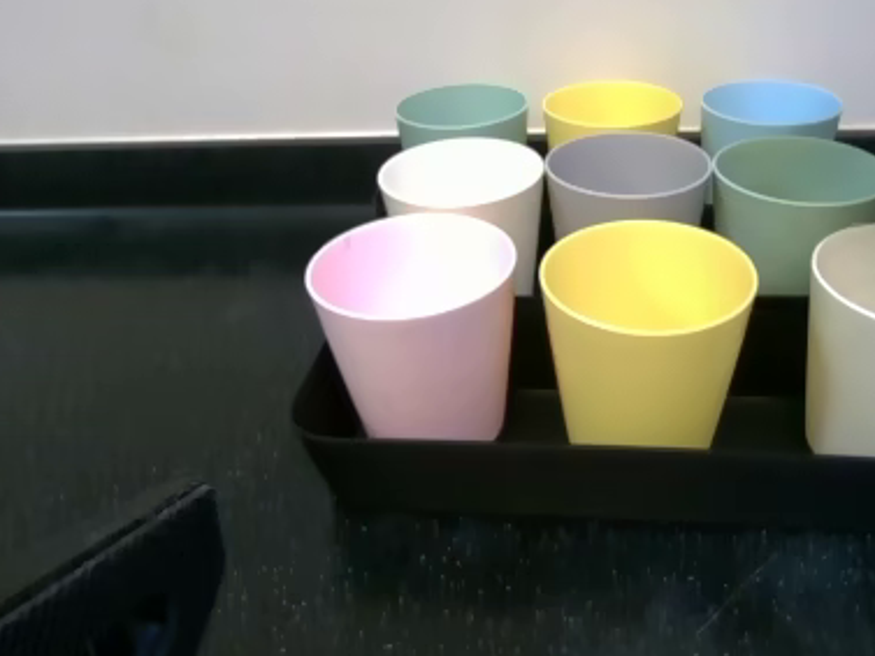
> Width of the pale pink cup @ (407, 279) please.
6.6 centimetres
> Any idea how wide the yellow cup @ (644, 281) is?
6.4 centimetres
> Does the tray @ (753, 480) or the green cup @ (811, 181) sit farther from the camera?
the green cup
